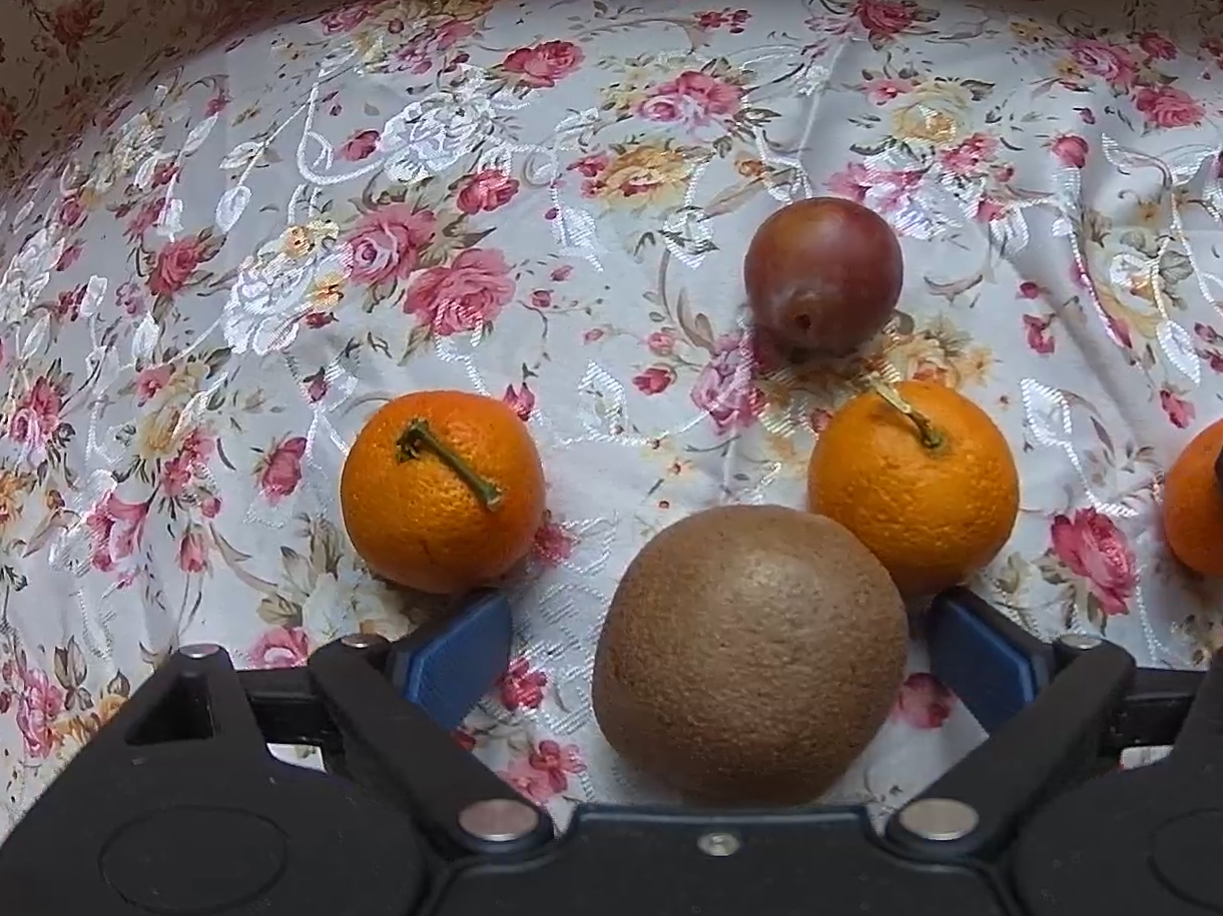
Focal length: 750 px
Sweeping upward from the bottom border of the picture, would the fuzzy brown oval kiwi be reached before the dark red round plum?
(a) yes (b) no
Answer: (a)
Which statement about distance from the camera is false: the fuzzy brown oval kiwi is nearer or the dark red round plum is nearer?
(a) the dark red round plum is nearer (b) the fuzzy brown oval kiwi is nearer
Answer: (a)
After a quarter turn clockwise of the image, which of the dark red round plum or the fuzzy brown oval kiwi lies closer to the right edge?
(a) the fuzzy brown oval kiwi (b) the dark red round plum
Answer: (b)
Suppose someone stood far beyond both objects, looking straight back toward the camera. Which would be farther from them, the fuzzy brown oval kiwi or the dark red round plum?
(a) the dark red round plum (b) the fuzzy brown oval kiwi
Answer: (b)
Is the dark red round plum neither left of the centre nor in the exact middle of the photo?
(a) no (b) yes
Answer: (b)
